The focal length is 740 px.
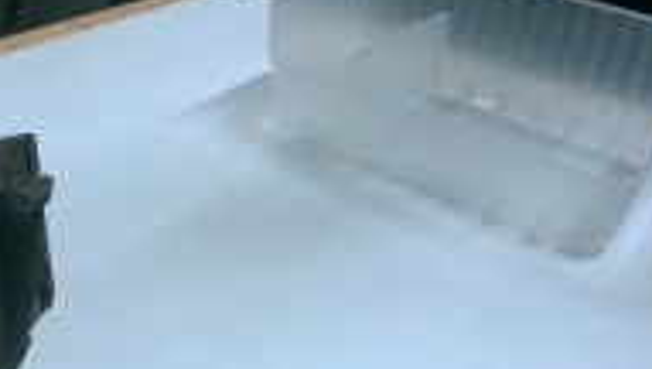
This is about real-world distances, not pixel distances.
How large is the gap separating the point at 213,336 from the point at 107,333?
0.139 feet

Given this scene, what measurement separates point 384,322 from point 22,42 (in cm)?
41.7

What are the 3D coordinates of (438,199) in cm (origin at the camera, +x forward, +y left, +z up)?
(41.3, -6.3, -0.8)

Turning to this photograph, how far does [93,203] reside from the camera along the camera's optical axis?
1.241 ft

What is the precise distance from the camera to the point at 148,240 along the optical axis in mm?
356

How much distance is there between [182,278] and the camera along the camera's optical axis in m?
0.336

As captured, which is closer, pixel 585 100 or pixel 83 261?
pixel 83 261

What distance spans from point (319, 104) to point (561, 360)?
0.198 meters

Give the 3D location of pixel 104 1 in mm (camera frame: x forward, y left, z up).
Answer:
(2434, 736, 607)

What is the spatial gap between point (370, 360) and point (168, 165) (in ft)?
0.569

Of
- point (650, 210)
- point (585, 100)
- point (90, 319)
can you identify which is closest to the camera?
point (90, 319)

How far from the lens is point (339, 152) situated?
1.443ft

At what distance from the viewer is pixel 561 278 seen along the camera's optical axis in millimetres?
365

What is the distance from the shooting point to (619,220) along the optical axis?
0.368m

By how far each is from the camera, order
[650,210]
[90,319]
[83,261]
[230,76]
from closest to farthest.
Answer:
1. [90,319]
2. [83,261]
3. [650,210]
4. [230,76]

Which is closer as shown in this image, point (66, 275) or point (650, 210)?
point (66, 275)

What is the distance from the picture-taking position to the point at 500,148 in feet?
1.224

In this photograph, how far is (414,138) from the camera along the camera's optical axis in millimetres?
402

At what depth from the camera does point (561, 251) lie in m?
0.384

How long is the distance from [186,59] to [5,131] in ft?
0.507

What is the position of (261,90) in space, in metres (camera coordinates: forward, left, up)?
(0.510, 0.045, 0.065)

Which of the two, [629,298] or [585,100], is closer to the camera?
[629,298]

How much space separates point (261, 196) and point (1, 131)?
15.9 centimetres
